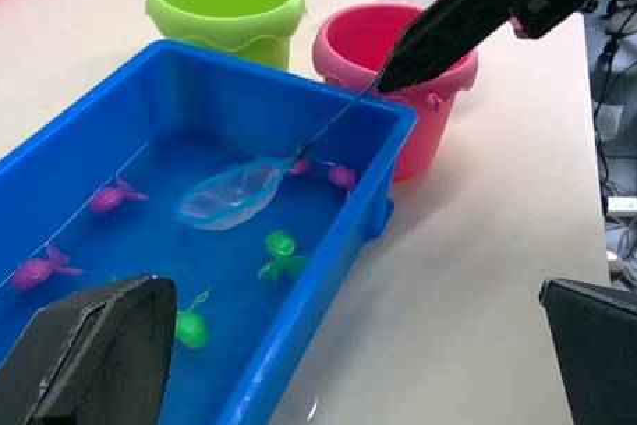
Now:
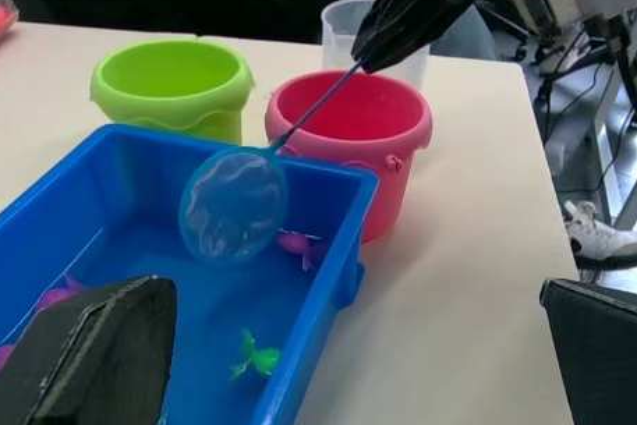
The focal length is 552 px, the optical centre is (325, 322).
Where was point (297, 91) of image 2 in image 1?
[347, 22]
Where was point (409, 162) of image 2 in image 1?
[450, 102]
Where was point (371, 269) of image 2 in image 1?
[401, 206]
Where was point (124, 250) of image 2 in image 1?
[167, 165]
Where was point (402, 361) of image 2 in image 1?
[420, 296]
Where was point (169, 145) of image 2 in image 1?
[218, 65]
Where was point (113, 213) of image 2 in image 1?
[159, 129]
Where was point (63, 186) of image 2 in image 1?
[115, 96]
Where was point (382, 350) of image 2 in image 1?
[403, 284]
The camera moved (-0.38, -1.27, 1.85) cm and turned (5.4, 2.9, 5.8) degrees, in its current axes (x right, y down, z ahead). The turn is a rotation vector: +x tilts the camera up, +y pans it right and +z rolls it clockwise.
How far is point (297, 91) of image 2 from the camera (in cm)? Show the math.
Match in image 1: (347, 22)
Lens distortion: small
Corrected for the turn = (347, 22) rotated by (-5.4, -2.9, -5.8) degrees = (292, 87)
Parallax in x = 292 - 297 = -5 px, too small to triangulate
Depth by eye ≈ 39.8 cm
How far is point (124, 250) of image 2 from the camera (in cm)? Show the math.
Match in image 1: (167, 165)
Lens distortion: small
Corrected for the turn = (167, 165) rotated by (-5.4, -2.9, -5.8) degrees = (127, 236)
Parallax in y = 236 - 250 = -14 px
Pixels from centre = 236 - 322 = -86 px
Depth = (focal length × move down - pixels from centre × move ahead) / parallax = (552 × (-1.27) - (-86) × 1.85) / (-14) = (-701.04 - (-159.1)) / (-14) = -541.94 / (-14) = 38.7 cm
